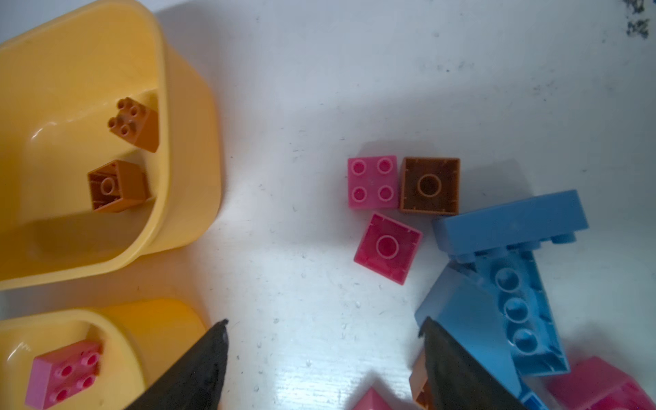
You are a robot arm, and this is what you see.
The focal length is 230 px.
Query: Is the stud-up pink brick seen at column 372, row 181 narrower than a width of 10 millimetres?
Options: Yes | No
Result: No
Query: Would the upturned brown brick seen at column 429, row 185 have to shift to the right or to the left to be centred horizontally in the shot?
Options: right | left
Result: left
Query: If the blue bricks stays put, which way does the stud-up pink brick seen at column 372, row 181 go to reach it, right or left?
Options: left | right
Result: right
